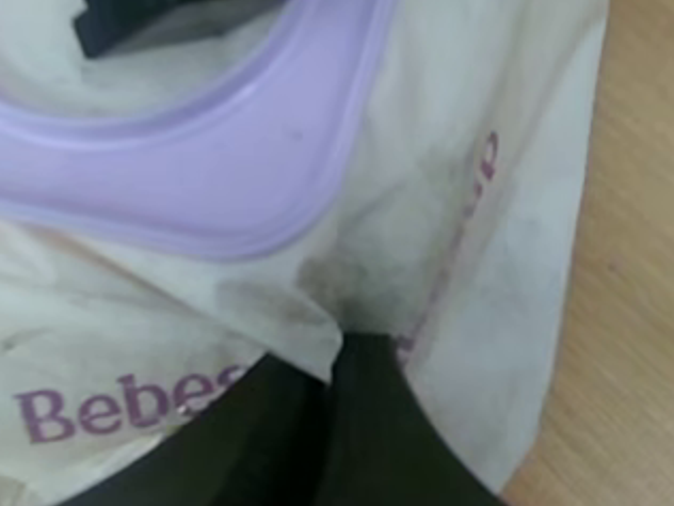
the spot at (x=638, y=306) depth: 14.9cm
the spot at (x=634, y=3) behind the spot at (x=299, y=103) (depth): 5.9cm
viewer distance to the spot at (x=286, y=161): 10.8cm
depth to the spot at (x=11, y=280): 11.5cm
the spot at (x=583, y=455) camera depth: 14.2cm
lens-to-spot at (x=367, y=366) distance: 11.0cm
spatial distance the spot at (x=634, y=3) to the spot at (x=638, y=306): 6.6cm
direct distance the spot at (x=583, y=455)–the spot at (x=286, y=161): 7.6cm
